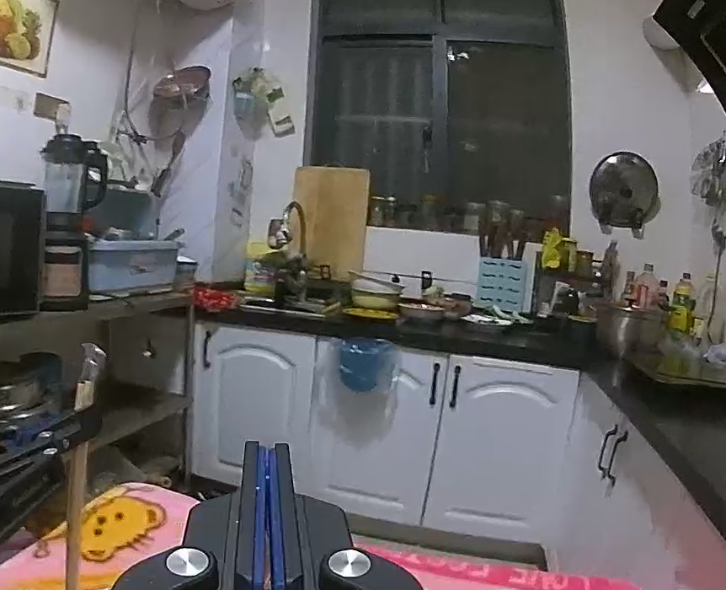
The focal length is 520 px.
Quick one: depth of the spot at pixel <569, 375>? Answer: Estimated at 1.445m.
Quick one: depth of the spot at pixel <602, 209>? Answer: Estimated at 1.889m.
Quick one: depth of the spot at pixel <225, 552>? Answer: Estimated at 0.084m.
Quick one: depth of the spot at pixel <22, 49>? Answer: Estimated at 1.191m.
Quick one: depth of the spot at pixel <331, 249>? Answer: Estimated at 2.107m.
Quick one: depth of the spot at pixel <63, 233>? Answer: Estimated at 1.098m.
